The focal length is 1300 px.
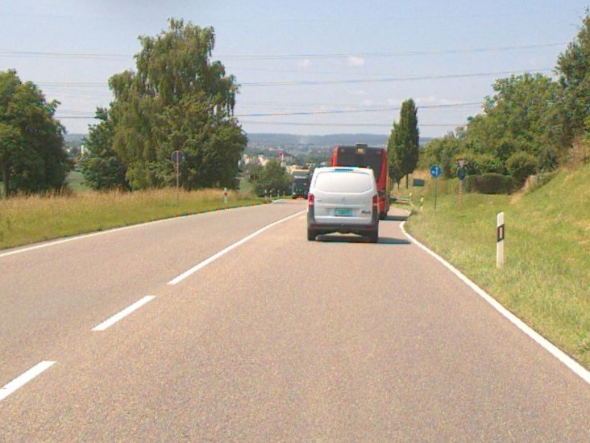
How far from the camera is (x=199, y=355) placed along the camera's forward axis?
1132cm

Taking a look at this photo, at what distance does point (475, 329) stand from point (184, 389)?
4878mm

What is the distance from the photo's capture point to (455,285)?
64.3 feet

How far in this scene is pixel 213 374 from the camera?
10.2 metres

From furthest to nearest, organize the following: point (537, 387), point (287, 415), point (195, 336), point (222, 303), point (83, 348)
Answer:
point (222, 303) > point (195, 336) > point (83, 348) > point (537, 387) > point (287, 415)

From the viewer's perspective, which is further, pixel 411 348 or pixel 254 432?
pixel 411 348

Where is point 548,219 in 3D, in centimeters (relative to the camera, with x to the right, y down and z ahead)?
(808, -5, 4111)

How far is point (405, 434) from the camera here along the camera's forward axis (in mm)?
7916

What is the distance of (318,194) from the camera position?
32.9 meters

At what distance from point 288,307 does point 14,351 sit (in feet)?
15.8

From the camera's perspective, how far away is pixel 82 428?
809 centimetres

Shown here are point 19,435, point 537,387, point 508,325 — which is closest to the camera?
point 19,435

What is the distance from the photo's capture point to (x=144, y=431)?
8.01 metres

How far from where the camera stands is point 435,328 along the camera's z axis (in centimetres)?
1370

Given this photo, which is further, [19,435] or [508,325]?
[508,325]

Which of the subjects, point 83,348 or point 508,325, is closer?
point 83,348

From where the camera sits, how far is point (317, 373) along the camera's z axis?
10412 millimetres

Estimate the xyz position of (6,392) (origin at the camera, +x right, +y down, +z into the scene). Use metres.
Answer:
(-2.02, 1.14, 9.30)

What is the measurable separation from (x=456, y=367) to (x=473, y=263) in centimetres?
1297

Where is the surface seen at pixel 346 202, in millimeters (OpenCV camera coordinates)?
(1309, -472, 32848)

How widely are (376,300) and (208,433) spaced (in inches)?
362

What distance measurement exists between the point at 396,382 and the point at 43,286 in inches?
364

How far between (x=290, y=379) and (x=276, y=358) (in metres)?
1.01
